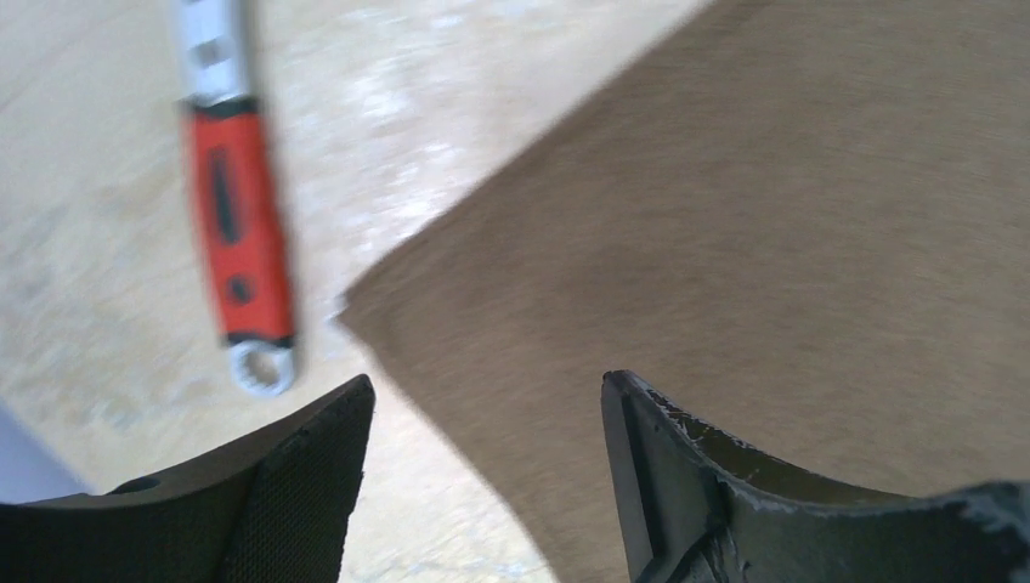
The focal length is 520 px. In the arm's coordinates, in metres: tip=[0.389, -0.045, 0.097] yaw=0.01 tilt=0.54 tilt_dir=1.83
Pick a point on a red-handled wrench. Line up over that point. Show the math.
Red-handled wrench: at (230, 173)
Spot straight below the gripper: (532, 295)
Gap right in the picture: about -0.121 m
Gap up in the picture: about 0.052 m
Picture right, in the arm's axes = (cos(yaw), sin(yaw)) = (cos(0.01), sin(0.01)) = (1.000, 0.010)
Picture up, in the arm's axes = (-sin(yaw), cos(yaw)) = (-0.010, 1.000)
Move = gap right * picture right + gap up * picture up = -0.121 * (1.000, 0.010) + 0.052 * (-0.010, 1.000) = (-0.122, 0.051) m
Target = tip + move = (0.389, -0.045) + (-0.122, 0.051) = (0.267, 0.006) m
Distance to move = sqrt((-0.122)^2 + 0.051^2) = 0.132 m
Already lined up (within 0.02 m)? 0.132 >= 0.02, so no
